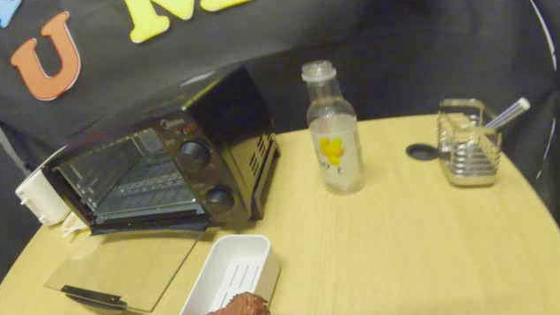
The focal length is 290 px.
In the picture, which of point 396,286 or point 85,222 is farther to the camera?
point 85,222

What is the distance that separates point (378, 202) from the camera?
357mm

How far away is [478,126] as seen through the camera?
337mm

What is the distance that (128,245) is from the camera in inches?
16.26

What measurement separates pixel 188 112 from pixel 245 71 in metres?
0.223

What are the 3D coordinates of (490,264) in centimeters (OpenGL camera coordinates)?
(22.5, -10.3, -21.5)

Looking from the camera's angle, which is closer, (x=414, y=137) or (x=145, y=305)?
(x=145, y=305)

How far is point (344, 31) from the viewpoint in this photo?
0.568 metres

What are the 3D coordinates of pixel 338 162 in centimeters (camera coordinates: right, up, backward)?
(7.6, -0.5, -36.5)

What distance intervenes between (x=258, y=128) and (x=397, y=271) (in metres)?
0.311

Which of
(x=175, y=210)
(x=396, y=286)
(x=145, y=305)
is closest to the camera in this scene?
(x=396, y=286)

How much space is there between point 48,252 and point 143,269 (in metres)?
0.402

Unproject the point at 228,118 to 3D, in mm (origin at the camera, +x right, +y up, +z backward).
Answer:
(-64, 59, -359)

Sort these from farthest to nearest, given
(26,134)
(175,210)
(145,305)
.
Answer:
(26,134) → (175,210) → (145,305)

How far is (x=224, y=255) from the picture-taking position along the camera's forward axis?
29.1 centimetres

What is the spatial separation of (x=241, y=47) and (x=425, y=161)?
1.552 ft

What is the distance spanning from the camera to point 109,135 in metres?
0.310

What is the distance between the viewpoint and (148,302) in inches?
11.11

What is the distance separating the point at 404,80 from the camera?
60.3 centimetres

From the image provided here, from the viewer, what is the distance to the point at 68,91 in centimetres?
69.2

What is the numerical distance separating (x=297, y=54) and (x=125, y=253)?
0.576 metres

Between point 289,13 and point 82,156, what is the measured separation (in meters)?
0.521

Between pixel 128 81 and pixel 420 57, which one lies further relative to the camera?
pixel 128 81
